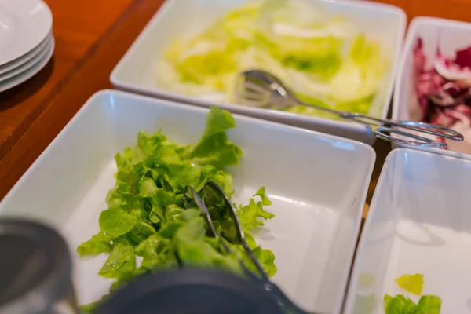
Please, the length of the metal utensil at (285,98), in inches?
7.5 inches
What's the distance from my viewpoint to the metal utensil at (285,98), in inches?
22.4 inches
